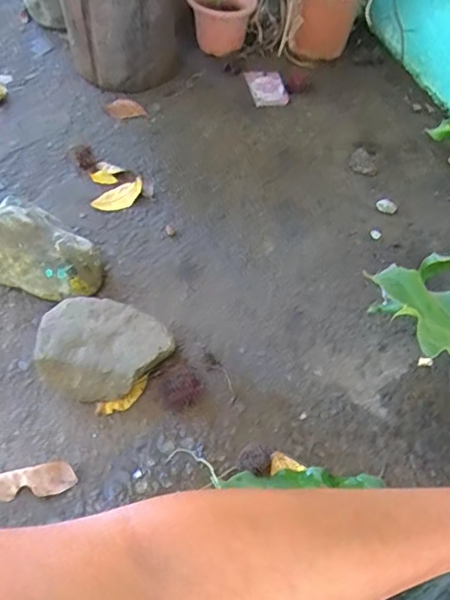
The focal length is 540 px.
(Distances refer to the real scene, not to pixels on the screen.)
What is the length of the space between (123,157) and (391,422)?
64.4 cm

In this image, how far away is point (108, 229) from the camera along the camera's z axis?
2.943 ft

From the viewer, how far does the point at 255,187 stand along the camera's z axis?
38.32 inches

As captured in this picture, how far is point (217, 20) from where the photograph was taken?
1.14 m

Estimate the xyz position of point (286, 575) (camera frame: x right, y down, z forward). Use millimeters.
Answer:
(25, 114, 215)

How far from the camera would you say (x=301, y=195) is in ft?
3.16

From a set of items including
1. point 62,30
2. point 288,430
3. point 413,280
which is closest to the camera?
point 413,280

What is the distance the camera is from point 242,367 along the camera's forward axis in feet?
2.48

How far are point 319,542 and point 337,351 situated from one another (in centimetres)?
56.8

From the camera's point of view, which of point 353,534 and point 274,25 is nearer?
point 353,534

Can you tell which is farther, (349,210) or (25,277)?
(349,210)

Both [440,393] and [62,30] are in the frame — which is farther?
[62,30]

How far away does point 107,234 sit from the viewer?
35.03 inches

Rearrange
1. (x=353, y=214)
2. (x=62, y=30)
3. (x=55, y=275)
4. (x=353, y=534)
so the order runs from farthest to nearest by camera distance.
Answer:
(x=62, y=30) → (x=353, y=214) → (x=55, y=275) → (x=353, y=534)

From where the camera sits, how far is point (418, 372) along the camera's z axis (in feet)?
2.49

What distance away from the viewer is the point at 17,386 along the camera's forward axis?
729mm

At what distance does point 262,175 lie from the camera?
0.99 metres

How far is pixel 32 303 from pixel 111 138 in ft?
1.27

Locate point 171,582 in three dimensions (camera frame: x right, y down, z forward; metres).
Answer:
(-0.020, 0.105, 0.195)

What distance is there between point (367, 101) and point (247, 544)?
1077mm

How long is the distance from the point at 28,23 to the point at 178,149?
0.51 m

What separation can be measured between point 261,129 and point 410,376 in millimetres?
569

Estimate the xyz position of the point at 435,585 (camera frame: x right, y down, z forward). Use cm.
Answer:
(18.7, 25.4, 45.9)
